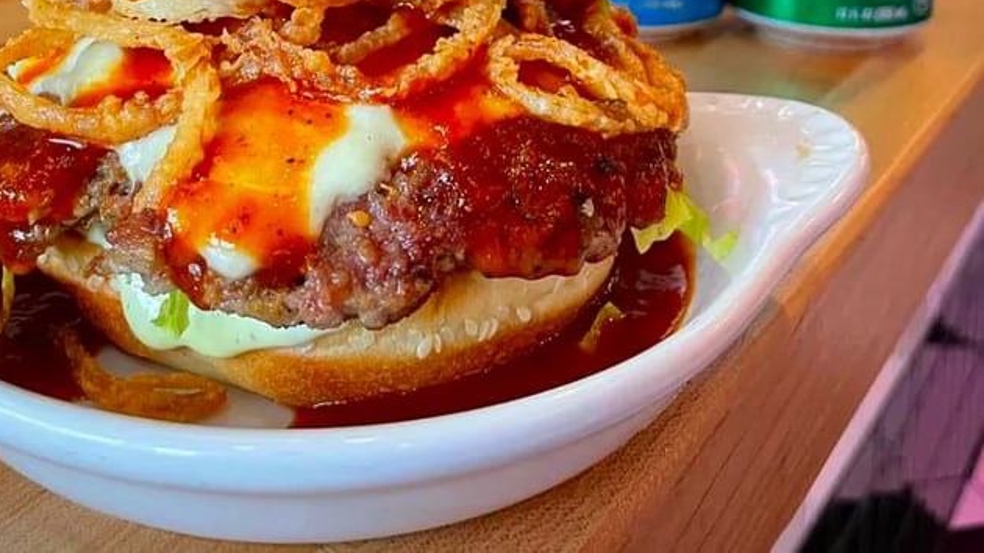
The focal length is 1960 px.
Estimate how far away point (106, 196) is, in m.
0.370
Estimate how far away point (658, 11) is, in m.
0.572
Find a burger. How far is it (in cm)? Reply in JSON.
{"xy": [324, 53], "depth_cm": 37.4}
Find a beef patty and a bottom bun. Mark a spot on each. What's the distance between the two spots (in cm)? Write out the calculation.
Beef patty: at (369, 235), depth ≈ 35.3 cm
Bottom bun: at (358, 350), depth ≈ 36.2 cm
Gap across the image ≈ 2.2 cm
Depth gap = 36.2 − 35.3 = 0.9 cm
Distance = √(gap across the image² + depth gap²) = √(2.2² + 0.9²) = 2.4 cm
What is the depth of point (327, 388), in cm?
36.3
